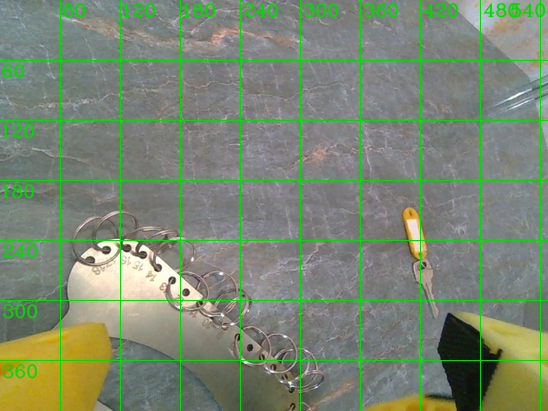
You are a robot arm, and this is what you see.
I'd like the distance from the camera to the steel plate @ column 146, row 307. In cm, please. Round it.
17
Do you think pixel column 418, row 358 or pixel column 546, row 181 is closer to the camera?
pixel column 418, row 358
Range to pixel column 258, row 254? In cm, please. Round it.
21
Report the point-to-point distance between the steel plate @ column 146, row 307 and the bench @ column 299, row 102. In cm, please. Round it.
19
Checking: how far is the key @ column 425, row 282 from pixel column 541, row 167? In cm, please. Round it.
44
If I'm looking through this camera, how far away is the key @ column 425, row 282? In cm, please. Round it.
30
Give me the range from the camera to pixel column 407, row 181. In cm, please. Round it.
33
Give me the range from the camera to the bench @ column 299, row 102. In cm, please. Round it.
27
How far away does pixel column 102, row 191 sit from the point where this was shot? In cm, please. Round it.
17
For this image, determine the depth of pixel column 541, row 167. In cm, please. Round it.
57
